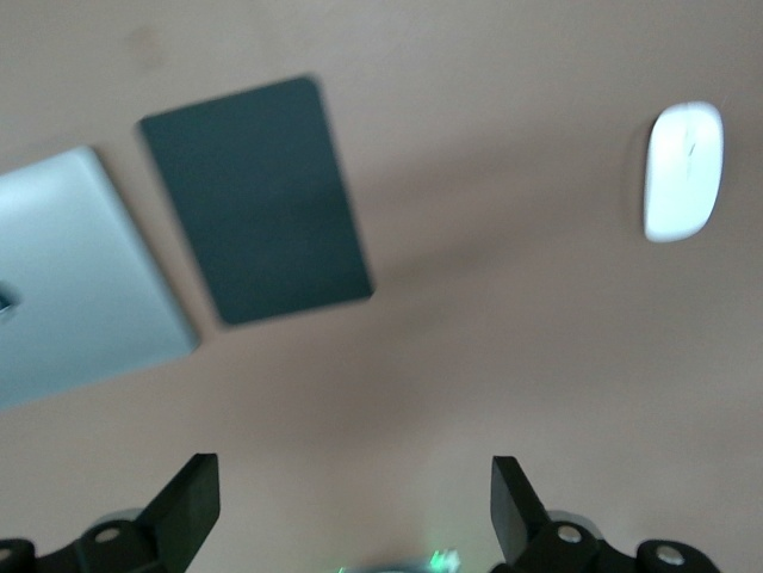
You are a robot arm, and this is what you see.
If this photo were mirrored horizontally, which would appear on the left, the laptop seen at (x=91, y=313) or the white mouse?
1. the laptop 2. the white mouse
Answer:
2. the white mouse
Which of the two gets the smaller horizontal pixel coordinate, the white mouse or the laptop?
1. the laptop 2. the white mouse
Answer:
1. the laptop
